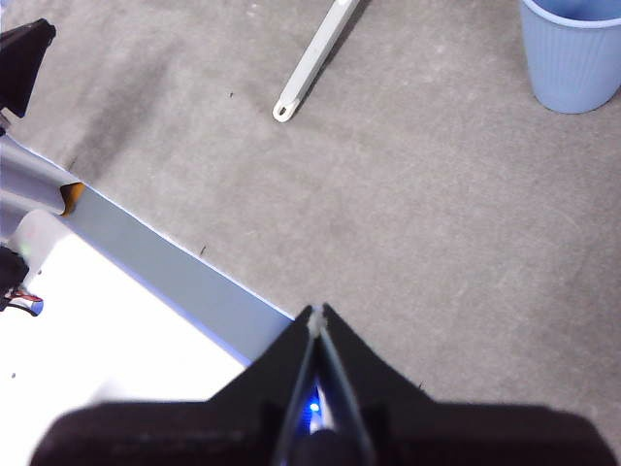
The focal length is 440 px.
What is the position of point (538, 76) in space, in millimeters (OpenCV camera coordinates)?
(144, -102, 289)

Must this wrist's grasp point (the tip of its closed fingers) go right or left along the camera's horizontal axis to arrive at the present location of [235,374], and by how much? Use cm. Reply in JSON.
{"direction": "left", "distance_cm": 6.6}

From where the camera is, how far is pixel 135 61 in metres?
0.510

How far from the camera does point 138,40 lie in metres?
0.520

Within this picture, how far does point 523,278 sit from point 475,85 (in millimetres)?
154

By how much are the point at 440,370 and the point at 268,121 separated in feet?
0.863

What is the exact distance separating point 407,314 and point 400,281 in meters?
0.024

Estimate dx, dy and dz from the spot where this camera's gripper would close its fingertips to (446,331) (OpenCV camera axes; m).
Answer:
(0.088, 0.043, 0.167)

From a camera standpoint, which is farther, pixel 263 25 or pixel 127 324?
pixel 263 25

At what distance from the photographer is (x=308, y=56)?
396 mm

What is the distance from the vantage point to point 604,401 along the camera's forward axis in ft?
0.843

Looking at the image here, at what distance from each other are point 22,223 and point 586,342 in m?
0.550

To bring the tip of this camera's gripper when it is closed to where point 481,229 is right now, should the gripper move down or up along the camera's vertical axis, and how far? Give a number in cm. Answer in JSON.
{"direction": "up", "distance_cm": 2.7}

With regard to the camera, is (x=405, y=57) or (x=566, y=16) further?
(x=405, y=57)

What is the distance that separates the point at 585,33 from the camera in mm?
222

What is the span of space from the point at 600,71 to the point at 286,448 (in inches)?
10.88

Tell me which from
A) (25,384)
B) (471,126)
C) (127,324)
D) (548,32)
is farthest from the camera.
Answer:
(25,384)

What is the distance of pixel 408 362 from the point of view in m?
0.305

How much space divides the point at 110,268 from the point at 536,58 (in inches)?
15.76

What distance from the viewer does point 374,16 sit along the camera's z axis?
0.399 meters

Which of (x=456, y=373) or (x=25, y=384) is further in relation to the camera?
(x=25, y=384)

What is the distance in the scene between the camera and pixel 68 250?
17.98 inches

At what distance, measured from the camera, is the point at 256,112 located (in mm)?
420

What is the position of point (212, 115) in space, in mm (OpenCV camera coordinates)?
(-106, -117, 440)

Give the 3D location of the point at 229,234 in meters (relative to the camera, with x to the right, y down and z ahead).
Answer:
(-0.080, 0.003, 0.392)

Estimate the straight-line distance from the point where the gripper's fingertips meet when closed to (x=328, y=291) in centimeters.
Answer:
20.9

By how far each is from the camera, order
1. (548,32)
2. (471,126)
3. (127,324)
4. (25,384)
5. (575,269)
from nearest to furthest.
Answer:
(548,32)
(575,269)
(471,126)
(127,324)
(25,384)
